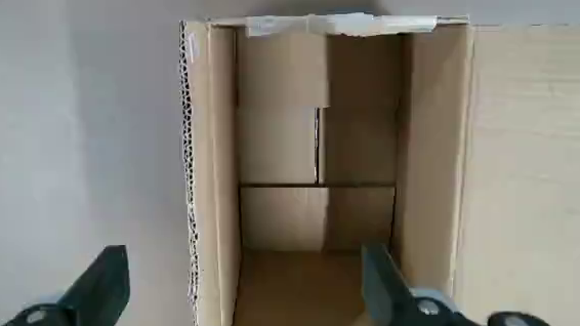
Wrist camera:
Could you tell me how far to the left or right the box at (x=441, y=144) is from the fingers? (Unit: centimeters) No need to be exact. Tell me briefly. Roughly 17 cm right.
Give me the depth of the box at (x=441, y=144). (Unit: centimeters) No need to be exact. Tell me briefly. Roughly 38 cm from the viewpoint.
